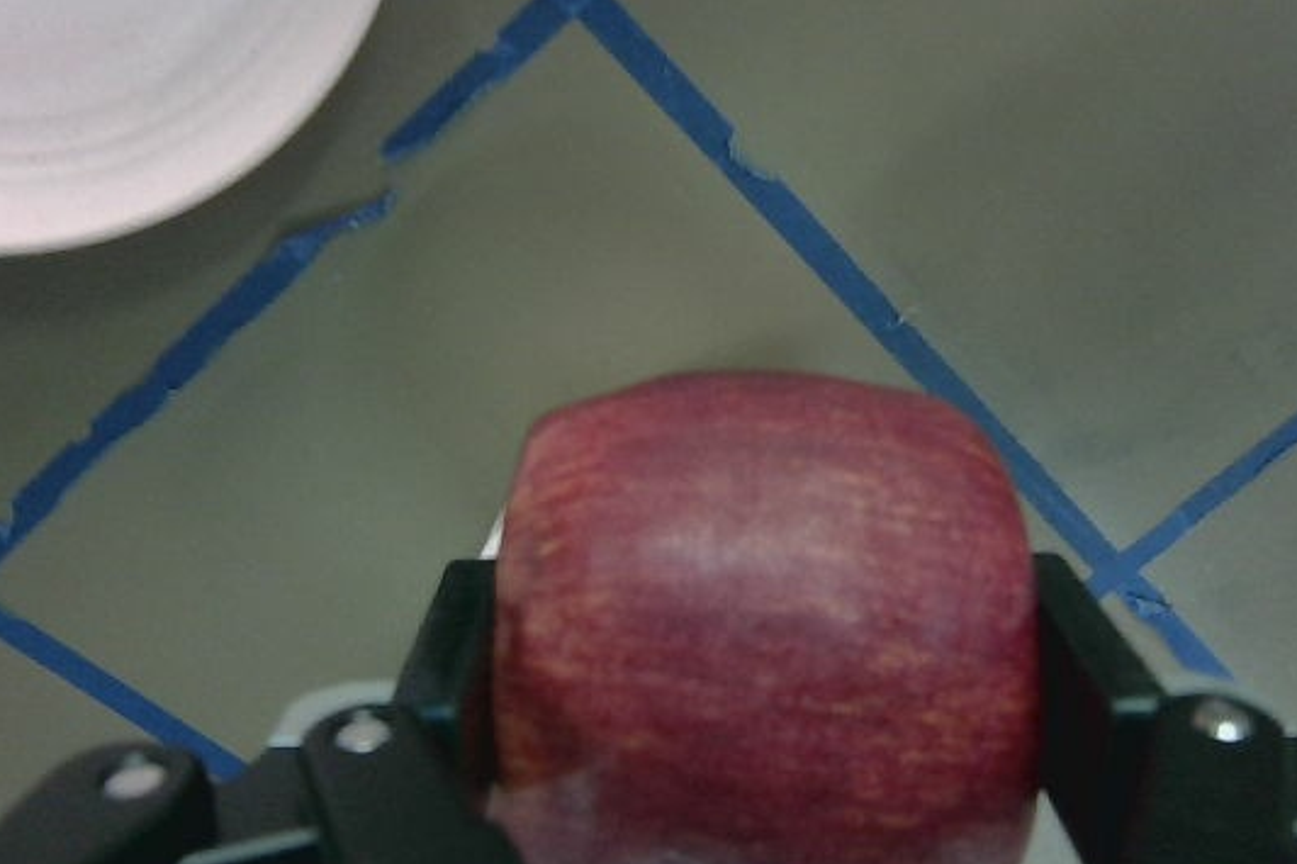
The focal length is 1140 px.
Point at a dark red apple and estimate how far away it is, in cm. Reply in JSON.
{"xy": [765, 655], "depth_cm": 12.4}
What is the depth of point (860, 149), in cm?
29.7
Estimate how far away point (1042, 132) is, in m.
0.300
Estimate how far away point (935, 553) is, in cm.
13.0
